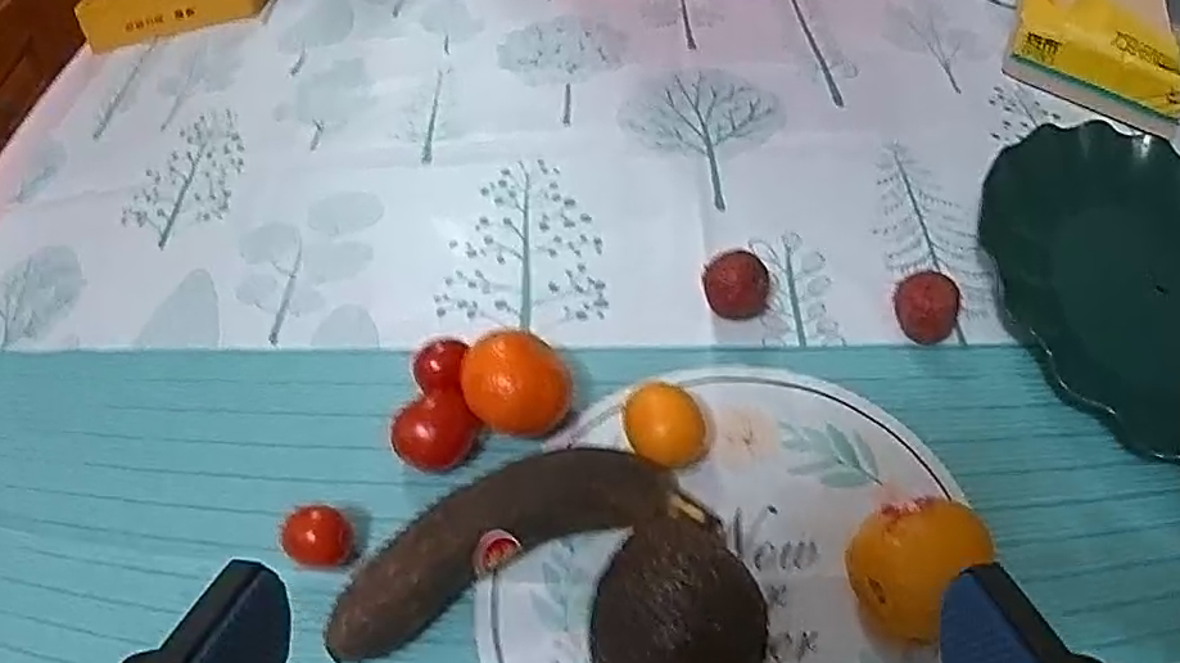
If the yellow tissue pack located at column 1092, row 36 rolls and bumps the red tomato located at column 434, row 431, does the red tomato located at column 434, row 431 get pushed right or left as the camera sees it?
Answer: left
If you could just squeeze the orange located at column 514, row 378 through an opening, would the yellow tissue pack make it through that same opening?
Answer: no
Which way, left or right, should you tell someone standing in front of the camera and facing it to turn so the yellow tissue pack is straight ahead?
Answer: left
If a report wrongly lists one of the orange located at column 514, row 378 or the yellow tissue pack as the smaller, which one does it list?
Answer: the yellow tissue pack
